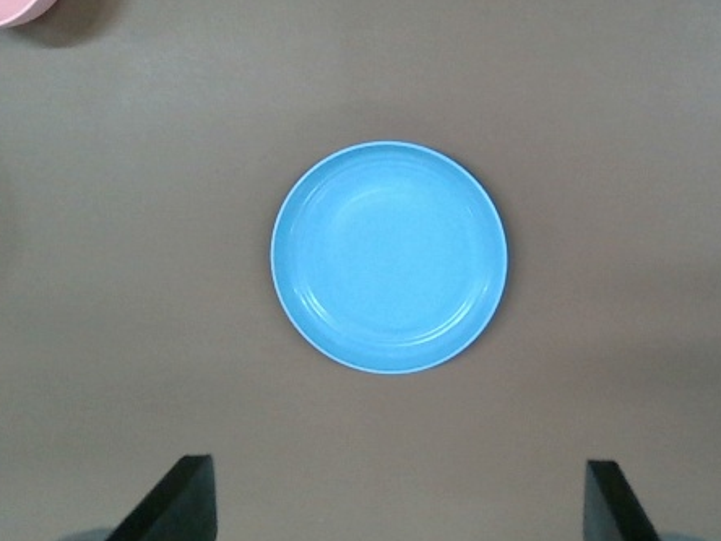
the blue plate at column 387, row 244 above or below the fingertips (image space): above
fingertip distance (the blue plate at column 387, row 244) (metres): 0.390
